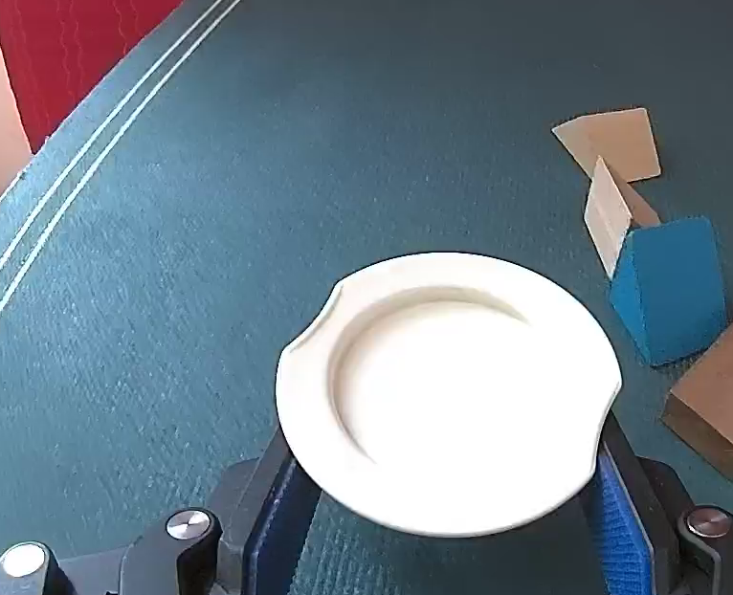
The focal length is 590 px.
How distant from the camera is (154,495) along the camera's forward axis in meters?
0.14

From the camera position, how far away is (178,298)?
0.18 metres

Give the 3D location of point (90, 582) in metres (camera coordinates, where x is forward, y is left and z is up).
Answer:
(0.076, 0.044, -0.044)

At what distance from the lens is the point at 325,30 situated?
1.012ft

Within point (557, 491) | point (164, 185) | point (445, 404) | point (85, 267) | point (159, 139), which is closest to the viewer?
point (557, 491)

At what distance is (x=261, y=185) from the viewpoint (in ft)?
0.72

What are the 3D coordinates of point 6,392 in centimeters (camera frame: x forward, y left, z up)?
(16.5, 11.9, -3.2)

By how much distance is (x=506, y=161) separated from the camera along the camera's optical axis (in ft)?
0.71

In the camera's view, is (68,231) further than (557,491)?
Yes

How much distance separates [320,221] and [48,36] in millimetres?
682

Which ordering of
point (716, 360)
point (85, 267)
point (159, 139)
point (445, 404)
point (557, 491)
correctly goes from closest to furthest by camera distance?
point (557, 491)
point (445, 404)
point (716, 360)
point (85, 267)
point (159, 139)

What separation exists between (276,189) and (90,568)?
0.16 m

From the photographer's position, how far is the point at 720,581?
0.202ft

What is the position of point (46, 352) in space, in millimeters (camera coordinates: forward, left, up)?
(175, 106, -19)

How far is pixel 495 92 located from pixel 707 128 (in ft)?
0.32

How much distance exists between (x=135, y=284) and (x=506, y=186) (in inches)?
5.33

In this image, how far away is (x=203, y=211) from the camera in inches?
8.35

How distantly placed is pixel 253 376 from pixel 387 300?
57mm

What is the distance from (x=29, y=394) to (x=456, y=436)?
0.14 metres

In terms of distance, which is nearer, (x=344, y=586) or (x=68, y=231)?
(x=344, y=586)

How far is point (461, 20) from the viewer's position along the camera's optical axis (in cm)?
30.3

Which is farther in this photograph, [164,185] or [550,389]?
[164,185]

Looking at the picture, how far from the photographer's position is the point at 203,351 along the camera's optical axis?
0.558 ft
